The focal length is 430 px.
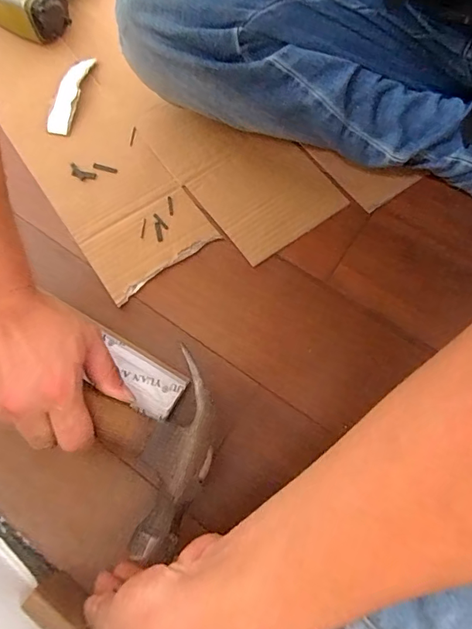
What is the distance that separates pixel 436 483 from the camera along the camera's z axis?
0.18 metres

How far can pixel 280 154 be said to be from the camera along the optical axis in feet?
1.61

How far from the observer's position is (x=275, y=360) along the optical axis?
41.7cm

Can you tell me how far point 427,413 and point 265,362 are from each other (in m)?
0.24

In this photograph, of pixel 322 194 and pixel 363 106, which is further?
pixel 322 194

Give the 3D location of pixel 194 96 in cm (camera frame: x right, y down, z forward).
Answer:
(-4.3, -23.1, 43.0)

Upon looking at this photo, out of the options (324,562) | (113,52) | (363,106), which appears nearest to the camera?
(324,562)

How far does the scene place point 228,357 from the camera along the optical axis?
0.42 meters

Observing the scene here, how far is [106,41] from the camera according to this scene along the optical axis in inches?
24.30

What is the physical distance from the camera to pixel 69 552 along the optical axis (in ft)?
1.19

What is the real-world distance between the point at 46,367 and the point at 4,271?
0.07m

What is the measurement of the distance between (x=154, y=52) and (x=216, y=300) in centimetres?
25.3

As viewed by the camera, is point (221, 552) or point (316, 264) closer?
point (221, 552)

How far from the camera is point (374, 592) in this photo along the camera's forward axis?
189 millimetres

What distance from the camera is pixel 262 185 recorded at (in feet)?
1.57

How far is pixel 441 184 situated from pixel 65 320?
0.42m

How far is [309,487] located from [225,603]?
0.07 meters

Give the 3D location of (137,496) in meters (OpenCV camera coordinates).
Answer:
(-0.088, 0.161, 0.400)

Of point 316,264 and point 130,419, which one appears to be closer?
point 130,419

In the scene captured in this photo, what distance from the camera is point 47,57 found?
0.57 m

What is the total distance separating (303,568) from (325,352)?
0.767ft

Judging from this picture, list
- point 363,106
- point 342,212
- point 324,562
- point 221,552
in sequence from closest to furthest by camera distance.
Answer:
point 324,562
point 221,552
point 363,106
point 342,212

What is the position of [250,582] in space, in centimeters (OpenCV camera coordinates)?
(0.7, 12.5, 21.4)
